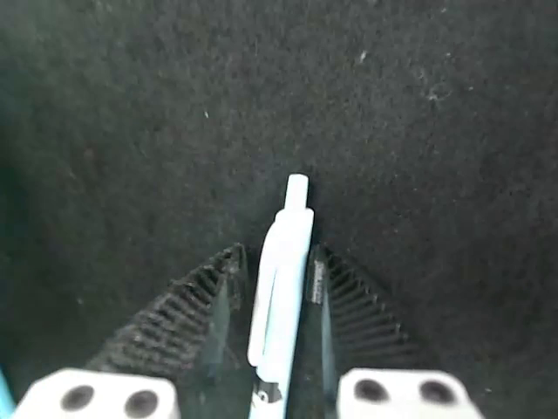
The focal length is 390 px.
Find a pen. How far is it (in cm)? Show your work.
Position in the image: (281, 279)
Edge pixels: (256, 293), (301, 300)
Apparent span = √((301 - 256)² + (300 - 293)²) = 46 px
Physical span ≈ 1.4 cm
Depth = focal length × physical span / apparent span = 390 × 1.4 / 46 = 11.9 cm
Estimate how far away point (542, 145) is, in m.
0.116
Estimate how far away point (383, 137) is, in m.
0.118
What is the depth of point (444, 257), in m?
0.127
